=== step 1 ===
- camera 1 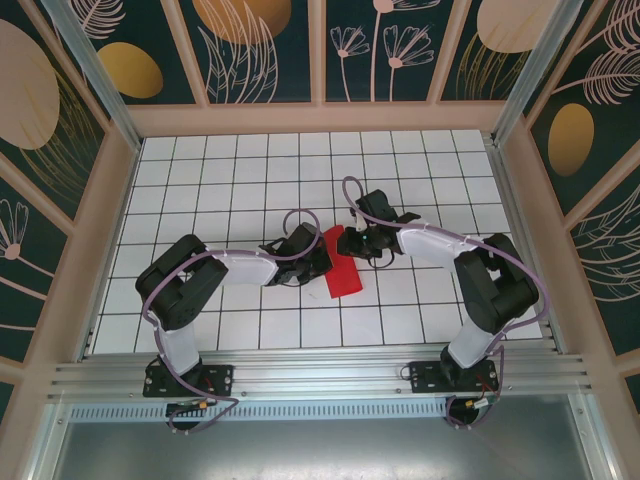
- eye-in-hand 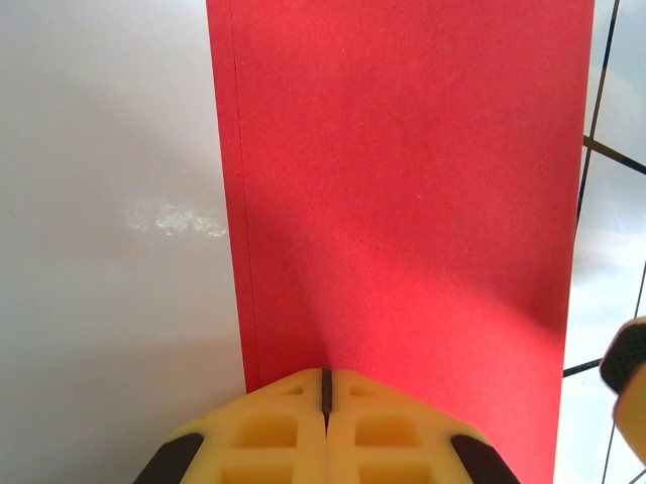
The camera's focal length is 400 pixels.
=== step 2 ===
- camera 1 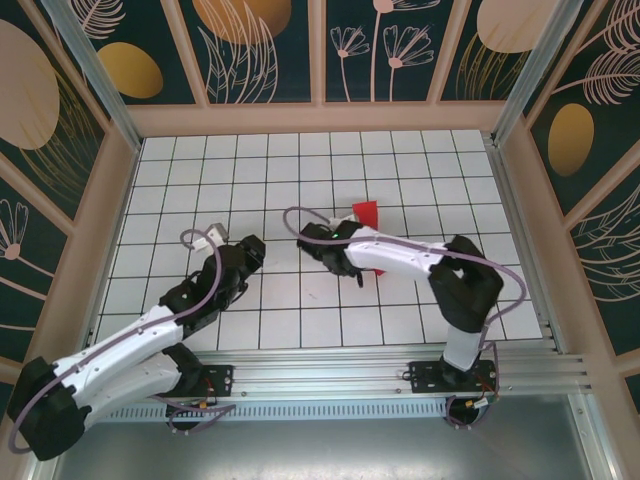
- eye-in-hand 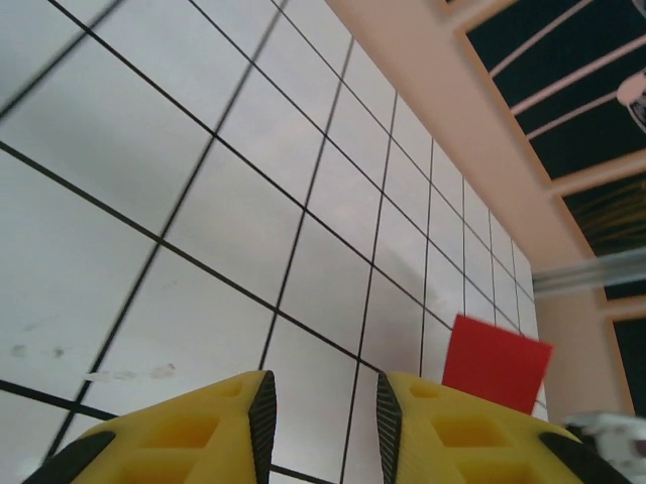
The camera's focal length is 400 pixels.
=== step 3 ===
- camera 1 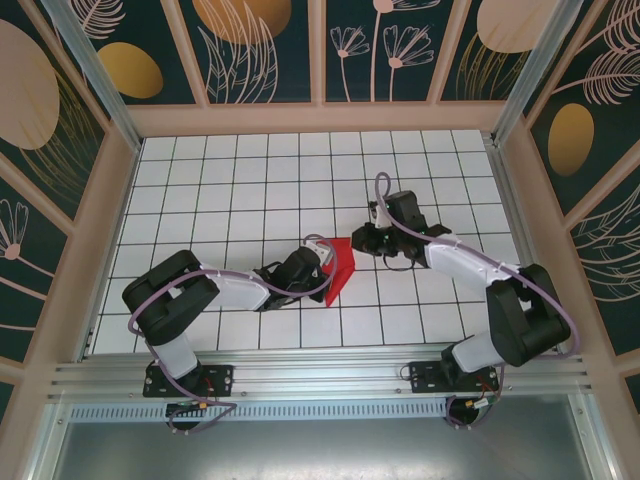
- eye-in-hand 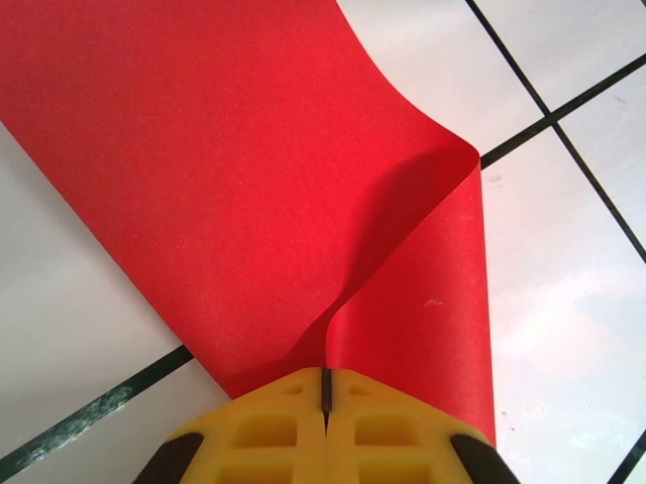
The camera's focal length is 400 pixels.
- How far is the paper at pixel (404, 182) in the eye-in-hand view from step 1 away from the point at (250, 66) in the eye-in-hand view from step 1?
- roughly 47 mm
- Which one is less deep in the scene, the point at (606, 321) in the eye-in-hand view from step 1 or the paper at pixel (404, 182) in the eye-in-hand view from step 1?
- the paper at pixel (404, 182) in the eye-in-hand view from step 1
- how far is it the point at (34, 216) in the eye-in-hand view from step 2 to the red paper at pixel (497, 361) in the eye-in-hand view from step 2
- roughly 342 mm
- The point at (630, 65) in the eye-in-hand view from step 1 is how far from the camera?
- roughly 171 mm
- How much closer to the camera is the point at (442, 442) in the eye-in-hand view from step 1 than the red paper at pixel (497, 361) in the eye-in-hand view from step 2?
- 274 mm
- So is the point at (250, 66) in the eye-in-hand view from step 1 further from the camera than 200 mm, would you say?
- no
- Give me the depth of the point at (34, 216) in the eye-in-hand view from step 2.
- roughly 200 mm
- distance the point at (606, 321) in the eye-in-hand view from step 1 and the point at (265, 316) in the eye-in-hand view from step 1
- roughly 196 mm
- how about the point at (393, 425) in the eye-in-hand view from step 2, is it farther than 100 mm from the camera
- no
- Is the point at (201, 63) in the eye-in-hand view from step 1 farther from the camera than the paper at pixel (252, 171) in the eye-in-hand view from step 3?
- no
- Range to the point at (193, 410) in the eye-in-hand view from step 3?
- roughly 89 mm
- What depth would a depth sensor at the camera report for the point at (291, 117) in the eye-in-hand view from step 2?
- roughly 377 mm
